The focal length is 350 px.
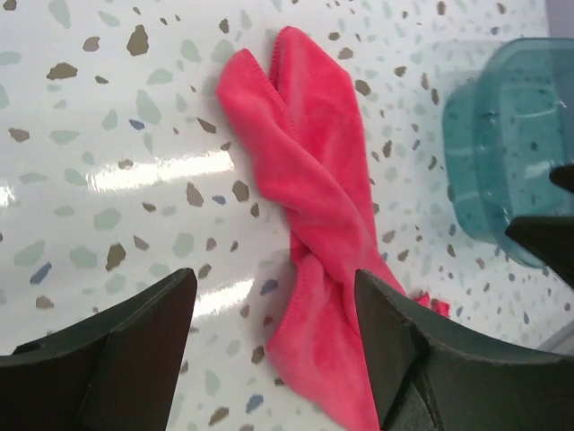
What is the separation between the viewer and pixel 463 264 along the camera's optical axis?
1.463 feet

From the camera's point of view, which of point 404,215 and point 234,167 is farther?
point 404,215

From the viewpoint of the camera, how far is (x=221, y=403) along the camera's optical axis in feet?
0.961

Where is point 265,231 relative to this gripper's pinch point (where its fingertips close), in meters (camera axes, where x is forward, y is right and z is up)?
(0.165, -0.017, 0.013)

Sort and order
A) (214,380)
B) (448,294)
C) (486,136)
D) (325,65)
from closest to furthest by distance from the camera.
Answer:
(214,380)
(325,65)
(486,136)
(448,294)

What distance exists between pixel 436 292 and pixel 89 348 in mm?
416

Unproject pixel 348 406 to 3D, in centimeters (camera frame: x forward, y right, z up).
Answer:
(33.3, 5.3, -18.0)

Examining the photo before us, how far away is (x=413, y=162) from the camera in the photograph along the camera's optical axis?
40.4 centimetres

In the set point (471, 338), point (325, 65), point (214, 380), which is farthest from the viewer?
point (325, 65)

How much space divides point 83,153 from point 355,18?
0.295 metres

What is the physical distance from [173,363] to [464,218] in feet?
1.307

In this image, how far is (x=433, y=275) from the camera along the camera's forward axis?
419 mm

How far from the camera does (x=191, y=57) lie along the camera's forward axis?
28.3 centimetres

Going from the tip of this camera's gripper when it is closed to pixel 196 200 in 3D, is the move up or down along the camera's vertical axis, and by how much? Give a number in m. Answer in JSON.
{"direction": "up", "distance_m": 0.039}

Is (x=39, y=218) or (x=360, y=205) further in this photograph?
(x=360, y=205)

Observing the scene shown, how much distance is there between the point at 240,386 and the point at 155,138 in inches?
8.60

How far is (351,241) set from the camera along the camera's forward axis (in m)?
0.313

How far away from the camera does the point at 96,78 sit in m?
0.250

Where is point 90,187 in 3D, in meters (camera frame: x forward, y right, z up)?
(0.248, -0.145, 0.022)

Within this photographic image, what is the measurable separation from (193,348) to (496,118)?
1.156ft

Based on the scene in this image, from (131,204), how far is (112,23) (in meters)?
0.134

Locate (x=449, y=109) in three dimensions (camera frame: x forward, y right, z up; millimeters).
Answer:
(424, 192, 132)

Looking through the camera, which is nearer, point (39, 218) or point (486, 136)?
point (39, 218)

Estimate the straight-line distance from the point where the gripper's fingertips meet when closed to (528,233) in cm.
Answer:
15.2

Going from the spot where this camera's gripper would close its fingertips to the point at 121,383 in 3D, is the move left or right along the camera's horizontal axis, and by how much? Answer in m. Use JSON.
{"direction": "left", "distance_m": 0.033}

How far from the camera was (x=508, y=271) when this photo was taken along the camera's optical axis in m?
0.494

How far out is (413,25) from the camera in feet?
1.330
